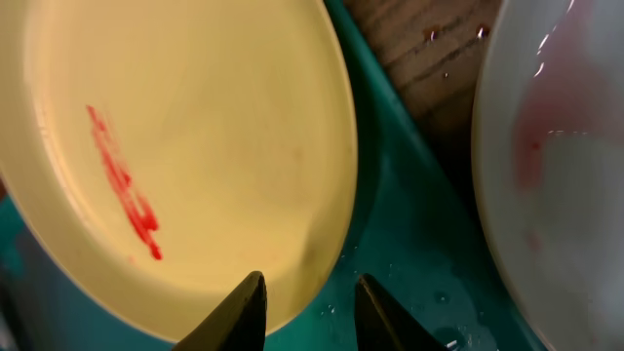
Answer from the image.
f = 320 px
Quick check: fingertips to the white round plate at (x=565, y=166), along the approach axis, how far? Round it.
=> Approximately 1cm
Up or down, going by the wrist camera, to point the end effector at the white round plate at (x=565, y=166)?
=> Up
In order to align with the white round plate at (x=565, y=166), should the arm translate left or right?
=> Right
